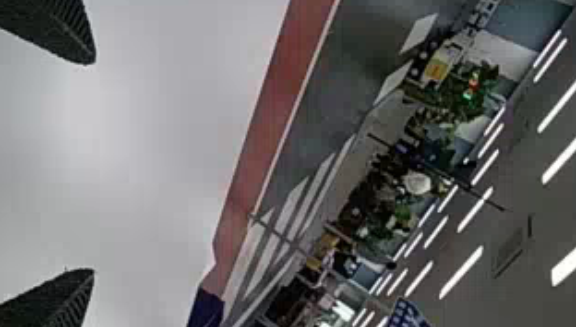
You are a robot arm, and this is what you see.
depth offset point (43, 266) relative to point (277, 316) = -8.98 m
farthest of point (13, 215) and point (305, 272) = Point (305, 272)
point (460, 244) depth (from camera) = 7.99 m
